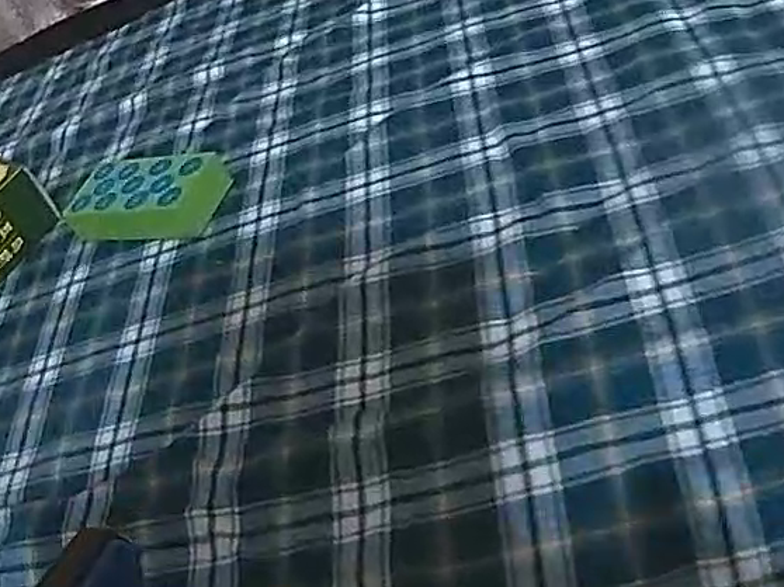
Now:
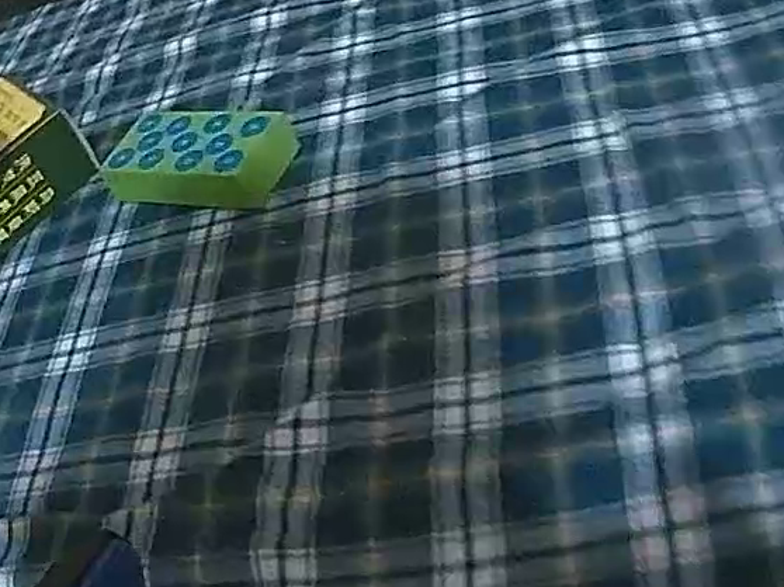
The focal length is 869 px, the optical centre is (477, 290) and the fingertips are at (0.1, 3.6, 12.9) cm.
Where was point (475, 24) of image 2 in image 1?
[383, 62]
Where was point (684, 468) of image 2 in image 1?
[539, 417]
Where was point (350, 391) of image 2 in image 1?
[268, 378]
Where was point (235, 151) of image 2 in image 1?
[175, 188]
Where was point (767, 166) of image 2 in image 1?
[626, 159]
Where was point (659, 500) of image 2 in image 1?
[517, 444]
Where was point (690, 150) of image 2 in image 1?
[560, 153]
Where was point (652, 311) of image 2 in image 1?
[518, 290]
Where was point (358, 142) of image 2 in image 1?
[282, 173]
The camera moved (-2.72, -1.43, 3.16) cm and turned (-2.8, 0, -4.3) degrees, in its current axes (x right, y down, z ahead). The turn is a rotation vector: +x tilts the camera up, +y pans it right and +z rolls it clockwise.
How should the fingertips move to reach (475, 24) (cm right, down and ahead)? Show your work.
Match in image 1: (383, 62)
Lens distortion: small
Corrected for the turn = (383, 62) rotated by (2.8, 0, 4.3) degrees = (401, 9)
Shift in x = 401 - 475 = -74 px
Pixels from centre = 401 - 477 = -76 px
Depth = (focal length * move right - pixels from centre * move ahead) / shift = (869 * (-2.72) - (-76) * 3.16) / (-74) = (-2363.68 - (-240.16)) / (-74) = -2123.52 / (-74) = 28.7 cm
Right of the camera ≈ -0.1 cm
Down from the camera ≈ -9.1 cm
From the fingertips = (right, down, depth) - fingertips = (-0.1, -9.1, 28.7) - (0.1, 3.6, 12.9) = (-0.2, -12.7, 15.8) cm
Between the fingers? no
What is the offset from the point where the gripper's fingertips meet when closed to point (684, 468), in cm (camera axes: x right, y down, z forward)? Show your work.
Match in image 1: (539, 417)
Lens distortion: small
Corrected for the turn = (539, 417) rotated by (2.8, 0, 4.3) degrees = (531, 378)
Shift in x = 531 - 684 = -153 px
Pixels from centre = 531 - 477 = 54 px
Depth = (focal length * move right - pixels from centre * move ahead) / shift = (869 * (-2.72) - 54 * 3.16) / (-153) = (-2363.68 - 170.64) / (-153) = -2534.32 / (-153) = 16.6 cm
Right of the camera ≈ 4.1 cm
Down from the camera ≈ 3.5 cm
From the fingertips = (right, down, depth) - fingertips = (4.1, 3.5, 16.6) - (0.1, 3.6, 12.9) = (4.0, -0.1, 3.7) cm
Between the fingers? no
